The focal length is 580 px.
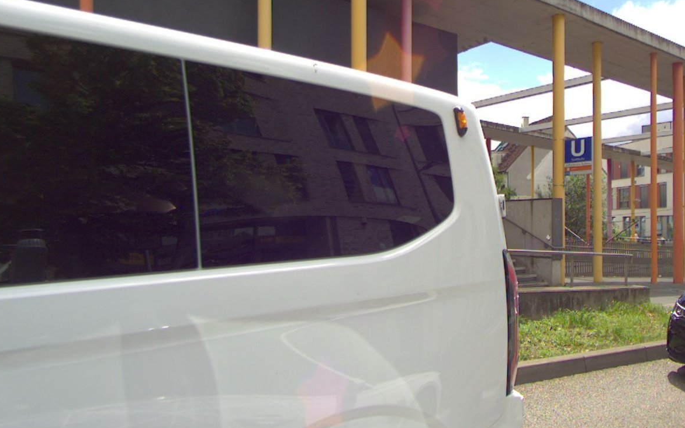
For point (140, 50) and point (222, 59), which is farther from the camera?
point (222, 59)

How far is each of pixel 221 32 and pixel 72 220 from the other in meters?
0.59

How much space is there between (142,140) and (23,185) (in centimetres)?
28

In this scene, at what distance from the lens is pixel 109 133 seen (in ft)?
4.52

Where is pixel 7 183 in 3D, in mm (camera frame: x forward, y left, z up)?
(1254, 697, 62)

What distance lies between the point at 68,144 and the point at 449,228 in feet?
3.66

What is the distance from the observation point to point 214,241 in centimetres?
157

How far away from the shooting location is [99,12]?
1469 mm

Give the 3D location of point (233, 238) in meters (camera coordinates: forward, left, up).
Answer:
(1.52, 0.28, -0.06)

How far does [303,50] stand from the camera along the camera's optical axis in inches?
65.0

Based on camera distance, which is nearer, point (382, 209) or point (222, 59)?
point (222, 59)

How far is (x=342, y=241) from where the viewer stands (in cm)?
172

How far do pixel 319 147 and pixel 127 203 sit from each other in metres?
0.55

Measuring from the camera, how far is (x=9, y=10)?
1322mm

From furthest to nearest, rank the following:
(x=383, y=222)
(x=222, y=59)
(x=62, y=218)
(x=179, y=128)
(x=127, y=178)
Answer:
1. (x=383, y=222)
2. (x=222, y=59)
3. (x=179, y=128)
4. (x=127, y=178)
5. (x=62, y=218)

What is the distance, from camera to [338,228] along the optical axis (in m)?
1.73

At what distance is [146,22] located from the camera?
140 cm

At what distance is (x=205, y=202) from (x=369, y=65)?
753mm

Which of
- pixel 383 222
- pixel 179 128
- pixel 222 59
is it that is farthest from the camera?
pixel 383 222

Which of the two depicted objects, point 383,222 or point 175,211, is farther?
point 383,222

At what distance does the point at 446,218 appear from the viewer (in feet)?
6.30

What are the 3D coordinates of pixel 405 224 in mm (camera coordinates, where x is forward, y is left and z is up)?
(1916, -212, -35)

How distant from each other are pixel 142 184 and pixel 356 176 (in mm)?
661
